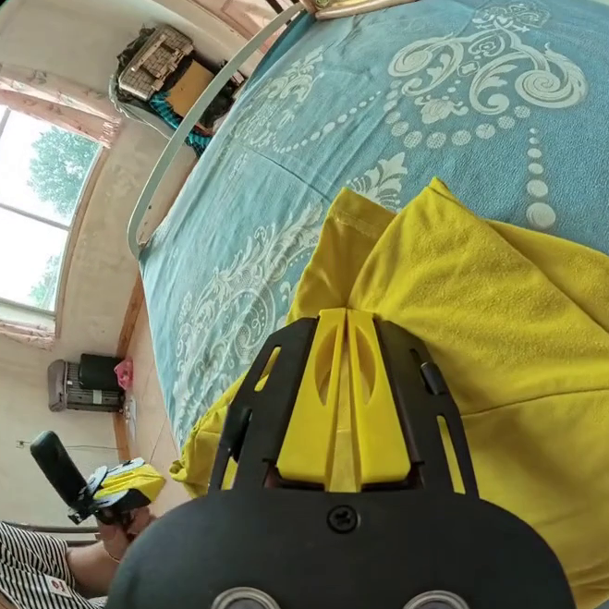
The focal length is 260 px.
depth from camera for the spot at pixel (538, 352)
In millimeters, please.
101 mm
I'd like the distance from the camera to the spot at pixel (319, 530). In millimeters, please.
40 mm
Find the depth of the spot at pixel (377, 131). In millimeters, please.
274 mm
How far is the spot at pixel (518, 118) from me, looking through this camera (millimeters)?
156 mm
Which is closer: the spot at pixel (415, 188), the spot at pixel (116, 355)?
the spot at pixel (415, 188)
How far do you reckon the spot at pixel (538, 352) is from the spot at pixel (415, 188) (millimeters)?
186 mm
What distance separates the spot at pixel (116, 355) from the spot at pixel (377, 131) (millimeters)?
4673 mm
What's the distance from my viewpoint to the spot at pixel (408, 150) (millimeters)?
239 mm
